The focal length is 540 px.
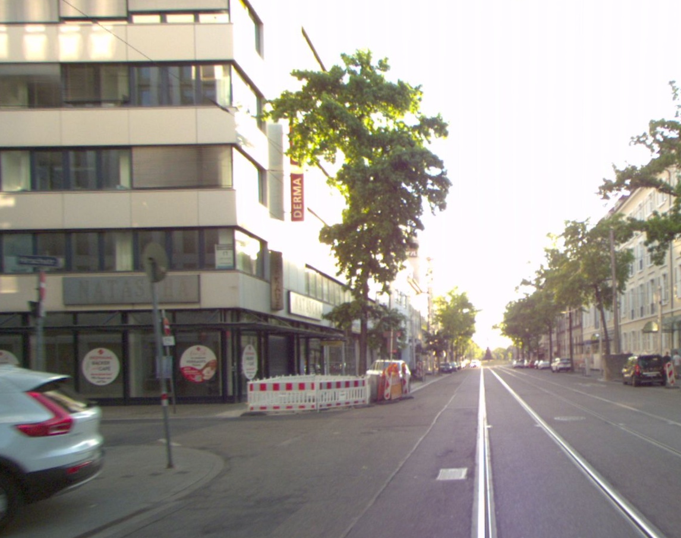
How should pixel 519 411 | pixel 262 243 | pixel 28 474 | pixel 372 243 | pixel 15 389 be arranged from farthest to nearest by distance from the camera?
pixel 262 243
pixel 372 243
pixel 519 411
pixel 15 389
pixel 28 474

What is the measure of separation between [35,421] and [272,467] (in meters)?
4.09

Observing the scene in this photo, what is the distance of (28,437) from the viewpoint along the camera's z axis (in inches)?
239

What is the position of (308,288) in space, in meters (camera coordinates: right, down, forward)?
(-1.30, 1.14, 29.99)

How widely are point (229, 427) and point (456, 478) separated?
9343mm

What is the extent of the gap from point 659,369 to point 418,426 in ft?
63.9

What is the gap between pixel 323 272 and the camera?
1270 inches

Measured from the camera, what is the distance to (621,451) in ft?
27.2

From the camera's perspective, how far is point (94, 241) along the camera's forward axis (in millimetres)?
25888

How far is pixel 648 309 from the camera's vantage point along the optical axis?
4044 centimetres

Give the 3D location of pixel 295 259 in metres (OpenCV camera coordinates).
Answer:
(-1.78, -0.31, 27.82)

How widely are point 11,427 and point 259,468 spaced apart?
13.3ft

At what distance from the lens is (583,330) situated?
6815 centimetres

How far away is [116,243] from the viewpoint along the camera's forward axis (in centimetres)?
2400

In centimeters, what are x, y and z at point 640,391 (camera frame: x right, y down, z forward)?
(1373, 541, 2192)

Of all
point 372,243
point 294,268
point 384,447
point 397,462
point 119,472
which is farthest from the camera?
point 294,268

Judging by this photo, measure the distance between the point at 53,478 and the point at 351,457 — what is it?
16.1 ft

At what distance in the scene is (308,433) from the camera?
43.5 feet

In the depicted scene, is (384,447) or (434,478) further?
(384,447)

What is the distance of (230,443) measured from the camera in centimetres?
1256

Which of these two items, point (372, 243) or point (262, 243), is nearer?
point (372, 243)

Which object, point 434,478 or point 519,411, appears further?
point 519,411

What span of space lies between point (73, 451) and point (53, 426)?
1.20ft
